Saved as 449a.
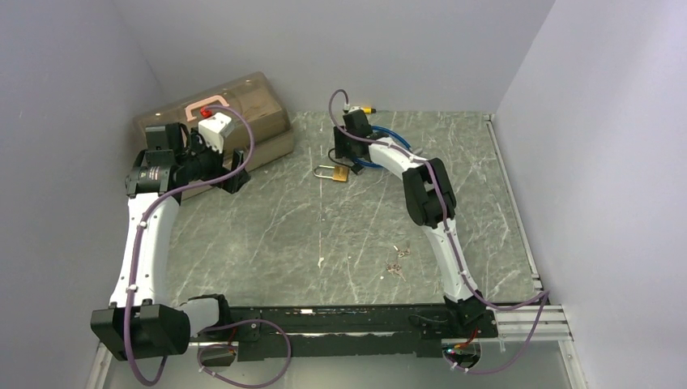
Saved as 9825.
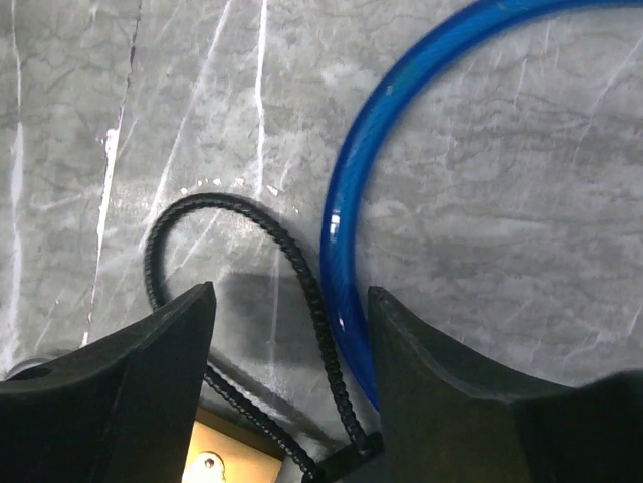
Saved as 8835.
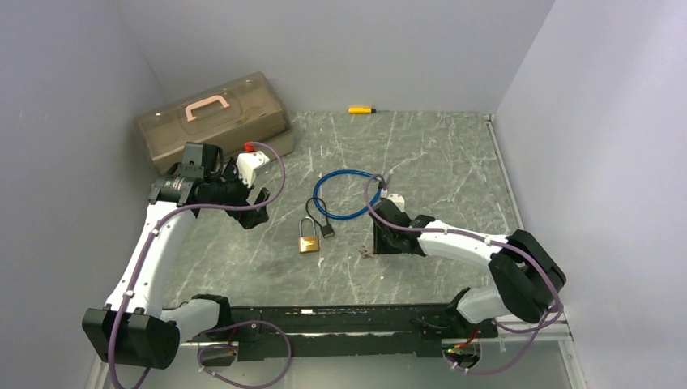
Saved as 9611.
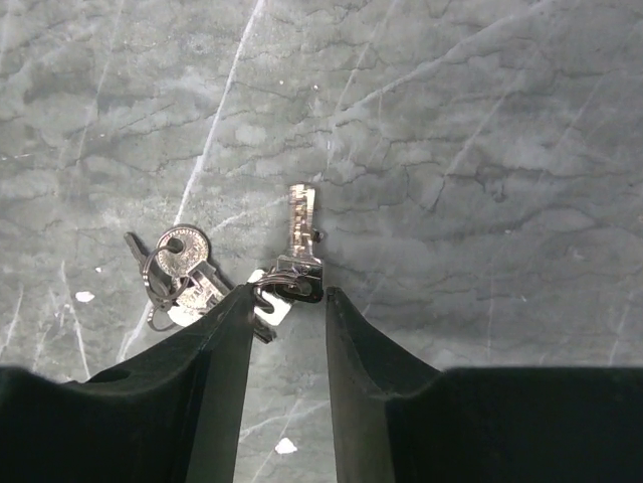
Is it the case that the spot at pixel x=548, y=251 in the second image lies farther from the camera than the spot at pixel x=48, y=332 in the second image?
Nope.
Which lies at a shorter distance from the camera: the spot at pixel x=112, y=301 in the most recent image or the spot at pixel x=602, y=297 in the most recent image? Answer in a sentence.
From the camera's viewpoint, the closer of the spot at pixel x=112, y=301 in the most recent image and the spot at pixel x=602, y=297 in the most recent image is the spot at pixel x=602, y=297 in the most recent image.
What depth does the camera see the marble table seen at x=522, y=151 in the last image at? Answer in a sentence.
The marble table seen at x=522, y=151 in the last image sits 5.3 inches from the camera.
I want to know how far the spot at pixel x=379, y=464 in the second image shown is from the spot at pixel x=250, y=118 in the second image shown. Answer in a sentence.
A straight line from the spot at pixel x=379, y=464 in the second image shown to the spot at pixel x=250, y=118 in the second image shown would be 5.0 inches long.
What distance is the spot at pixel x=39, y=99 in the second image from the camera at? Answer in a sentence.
The camera sees the spot at pixel x=39, y=99 in the second image at a depth of 6.4 inches.
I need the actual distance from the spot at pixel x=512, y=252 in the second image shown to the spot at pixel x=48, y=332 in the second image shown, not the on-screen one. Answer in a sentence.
A string stretched from the spot at pixel x=512, y=252 in the second image shown to the spot at pixel x=48, y=332 in the second image shown would measure 7.1 inches.
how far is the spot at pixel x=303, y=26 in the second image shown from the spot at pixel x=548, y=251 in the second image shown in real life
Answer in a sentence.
From the spot at pixel x=548, y=251 in the second image shown to the spot at pixel x=303, y=26 in the second image shown it is 4.4 inches.
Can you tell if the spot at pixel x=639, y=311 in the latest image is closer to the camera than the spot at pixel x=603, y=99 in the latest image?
Nope.
